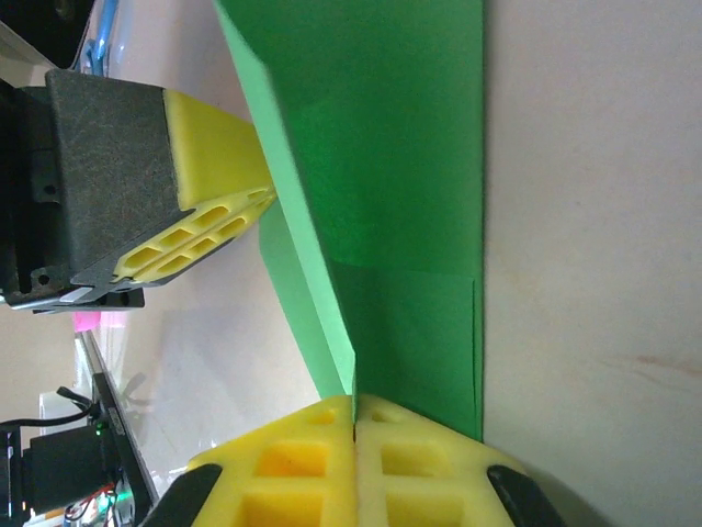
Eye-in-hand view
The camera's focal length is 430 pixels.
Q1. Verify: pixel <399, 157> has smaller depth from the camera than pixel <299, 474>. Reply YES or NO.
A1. NO

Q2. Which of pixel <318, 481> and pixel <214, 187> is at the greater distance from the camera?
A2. Pixel <214, 187> sits farther back.

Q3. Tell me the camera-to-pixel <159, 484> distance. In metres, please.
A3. The camera is 0.294 m from pixel <159, 484>.

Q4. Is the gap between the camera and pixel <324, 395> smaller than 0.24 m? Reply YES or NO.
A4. YES

